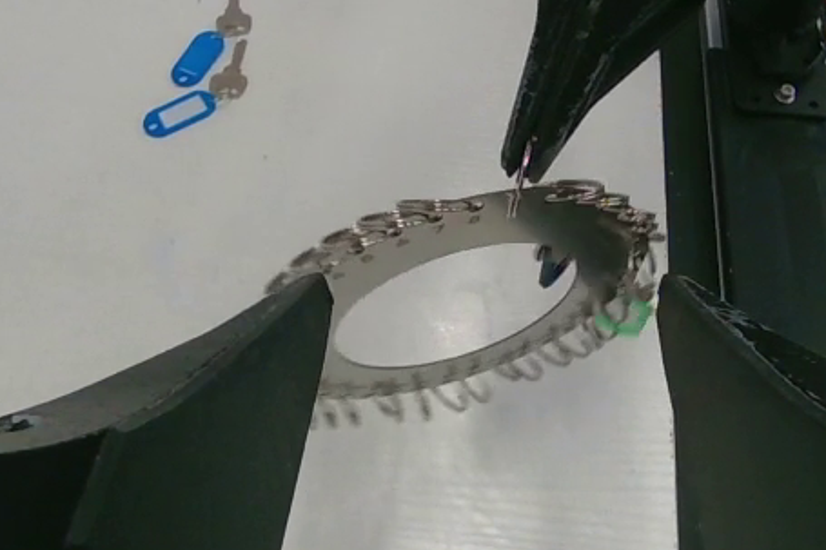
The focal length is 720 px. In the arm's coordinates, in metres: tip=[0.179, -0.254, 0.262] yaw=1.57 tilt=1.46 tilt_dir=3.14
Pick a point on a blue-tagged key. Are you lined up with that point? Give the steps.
Blue-tagged key: pixel (206, 49)
Spot straight below the gripper: (471, 513)
Gap right in the picture: about -0.194 m
Gap up in the picture: about 0.301 m
Picture right, in the arm's axes = (cos(yaw), sin(yaw)) = (cos(1.57), sin(1.57)) = (0.001, 1.000)
Picture up, in the arm's axes = (-sin(yaw), cos(yaw)) = (-1.000, 0.001)
Move = gap right * picture right + gap up * picture up = -0.194 * (0.001, 1.000) + 0.301 * (-1.000, 0.001) = (-0.301, -0.194) m
Target = tip + move = (0.179, -0.254) + (-0.301, -0.194) = (-0.122, -0.448) m
Distance to move = sqrt((-0.301)^2 + (-0.194)^2) = 0.358 m
Lined up (within 0.02 m)? 0.358 >= 0.02, so no
